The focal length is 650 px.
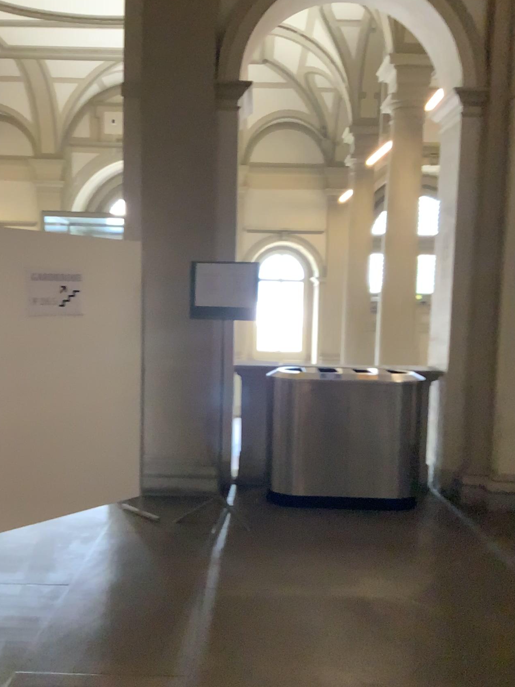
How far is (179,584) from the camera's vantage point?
3508 mm

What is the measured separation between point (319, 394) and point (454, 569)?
61.8 inches

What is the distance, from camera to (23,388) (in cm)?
392

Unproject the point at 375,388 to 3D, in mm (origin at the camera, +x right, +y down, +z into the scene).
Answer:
(876, 334, 4874)

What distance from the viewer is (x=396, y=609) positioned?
129 inches

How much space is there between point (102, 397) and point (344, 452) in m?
1.82

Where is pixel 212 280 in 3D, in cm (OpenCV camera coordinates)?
(-31, -43, 453)

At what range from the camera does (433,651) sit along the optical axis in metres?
2.90

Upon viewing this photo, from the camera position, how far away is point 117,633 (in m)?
2.99

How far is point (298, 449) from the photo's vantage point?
486cm

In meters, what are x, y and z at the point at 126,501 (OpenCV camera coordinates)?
(-0.95, 1.14, 4.70)

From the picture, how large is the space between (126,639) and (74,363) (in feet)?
6.07

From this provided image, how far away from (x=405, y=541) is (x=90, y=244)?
9.26 ft

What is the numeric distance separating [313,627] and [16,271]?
2.57 metres

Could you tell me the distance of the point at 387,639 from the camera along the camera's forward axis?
299 centimetres

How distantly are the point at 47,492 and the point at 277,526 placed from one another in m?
1.54

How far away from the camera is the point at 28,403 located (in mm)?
3960

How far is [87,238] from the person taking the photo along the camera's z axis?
4264 millimetres
